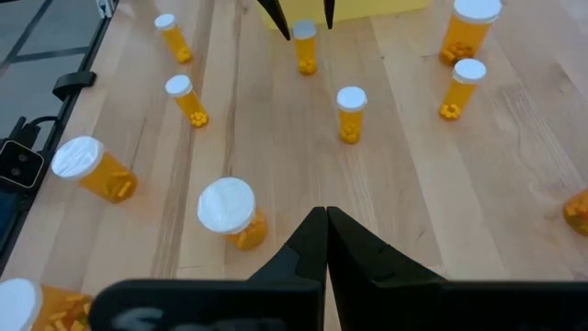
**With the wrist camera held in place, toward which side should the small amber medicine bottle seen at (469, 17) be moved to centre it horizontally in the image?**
left

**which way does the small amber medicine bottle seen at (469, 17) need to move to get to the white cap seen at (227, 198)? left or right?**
left

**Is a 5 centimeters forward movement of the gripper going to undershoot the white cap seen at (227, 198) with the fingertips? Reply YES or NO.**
YES

